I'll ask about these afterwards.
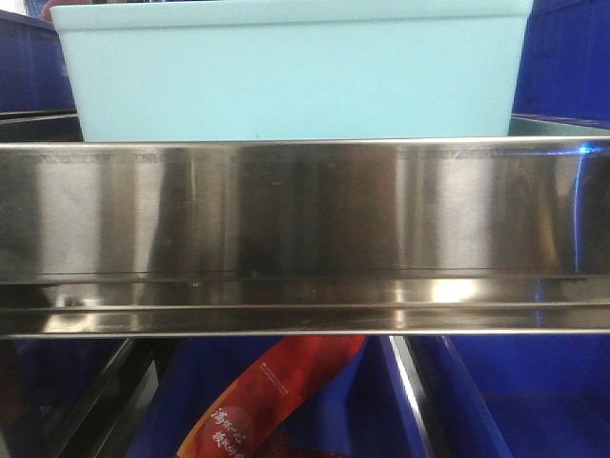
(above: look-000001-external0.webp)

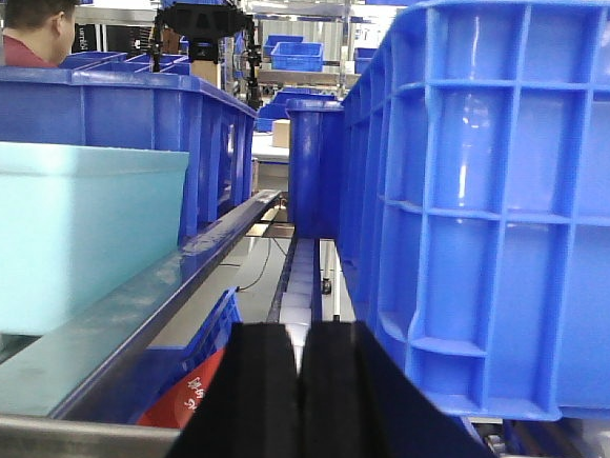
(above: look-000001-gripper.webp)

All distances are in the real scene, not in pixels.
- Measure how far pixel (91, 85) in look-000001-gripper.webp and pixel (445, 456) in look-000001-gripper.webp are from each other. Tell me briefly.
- Straight line: 0.498m.
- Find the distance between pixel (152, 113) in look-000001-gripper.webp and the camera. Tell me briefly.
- Its depth is about 0.490m.
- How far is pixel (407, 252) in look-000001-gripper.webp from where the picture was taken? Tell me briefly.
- Looks like 0.238m.
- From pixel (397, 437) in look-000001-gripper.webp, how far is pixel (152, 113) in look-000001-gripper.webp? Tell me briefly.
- The distance is about 0.467m.
